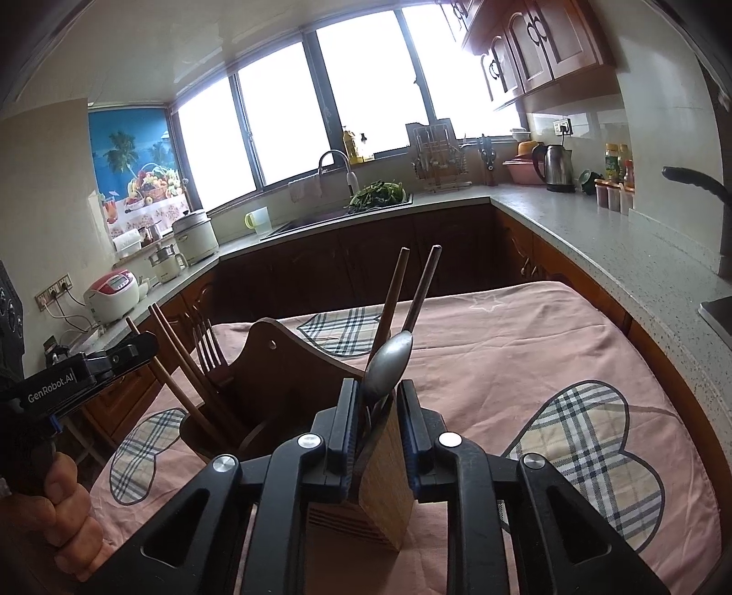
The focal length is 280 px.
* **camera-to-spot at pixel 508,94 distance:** 95.3 cm
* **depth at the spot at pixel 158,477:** 25.2 cm
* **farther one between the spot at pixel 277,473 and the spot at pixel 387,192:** the spot at pixel 387,192
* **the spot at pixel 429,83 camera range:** 139.0 cm
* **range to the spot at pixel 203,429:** 16.8 cm
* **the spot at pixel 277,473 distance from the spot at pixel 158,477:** 37.5 cm
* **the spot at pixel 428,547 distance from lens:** 16.5 cm
